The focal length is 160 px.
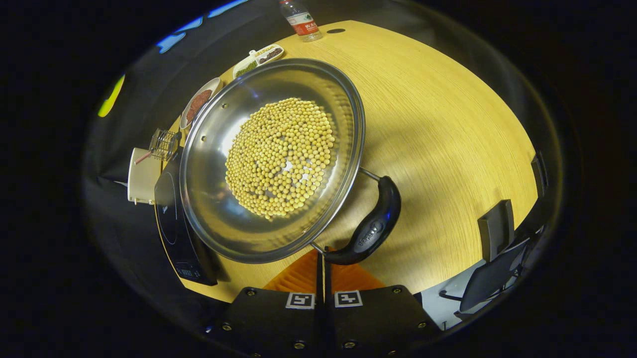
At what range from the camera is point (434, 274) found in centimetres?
12.4

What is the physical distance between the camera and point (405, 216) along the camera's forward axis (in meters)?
0.151

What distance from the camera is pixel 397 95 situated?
6.93 inches

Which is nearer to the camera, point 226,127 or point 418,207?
point 418,207

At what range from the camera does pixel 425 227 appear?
0.142 m

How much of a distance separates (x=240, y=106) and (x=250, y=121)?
0.127 feet

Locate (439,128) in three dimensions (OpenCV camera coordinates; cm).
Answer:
(15.6, -8.0, 15.1)

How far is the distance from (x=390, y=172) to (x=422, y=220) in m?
0.072

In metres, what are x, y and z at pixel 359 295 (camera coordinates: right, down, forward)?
(0.021, 0.065, 0.061)

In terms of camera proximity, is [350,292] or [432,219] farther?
[432,219]

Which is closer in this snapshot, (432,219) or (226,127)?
(432,219)

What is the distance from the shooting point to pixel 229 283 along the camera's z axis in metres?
0.207

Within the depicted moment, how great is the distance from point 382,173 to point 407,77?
197mm

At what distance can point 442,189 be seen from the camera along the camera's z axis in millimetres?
143

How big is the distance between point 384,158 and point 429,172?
0.058 meters

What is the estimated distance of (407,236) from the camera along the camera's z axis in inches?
5.78

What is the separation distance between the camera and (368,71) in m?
0.197

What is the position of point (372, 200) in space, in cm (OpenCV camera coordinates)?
(5.7, 2.1, 16.1)

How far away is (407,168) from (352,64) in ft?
0.774

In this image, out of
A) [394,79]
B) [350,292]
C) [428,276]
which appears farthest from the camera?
[394,79]

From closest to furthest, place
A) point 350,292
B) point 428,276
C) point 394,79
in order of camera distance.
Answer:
point 350,292
point 428,276
point 394,79

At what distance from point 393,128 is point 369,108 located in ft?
0.155

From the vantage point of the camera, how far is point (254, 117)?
8.39 inches
